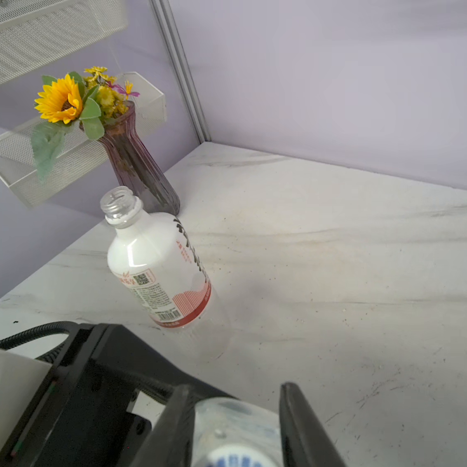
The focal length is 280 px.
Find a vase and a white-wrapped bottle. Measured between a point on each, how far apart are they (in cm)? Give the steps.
Vase: pixel (139, 174), depth ~ 51.3 cm
White-wrapped bottle: pixel (153, 258), depth ~ 23.2 cm
Offset across the image ~ 16.9 cm
Depth offset = 51.3 - 23.2 = 28.1 cm
Distance = sqrt(offset across the image**2 + depth offset**2) = sqrt(16.9**2 + 28.1**2) = 32.8 cm
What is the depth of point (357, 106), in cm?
49.2
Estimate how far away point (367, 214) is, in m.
0.449
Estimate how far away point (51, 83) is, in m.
0.411
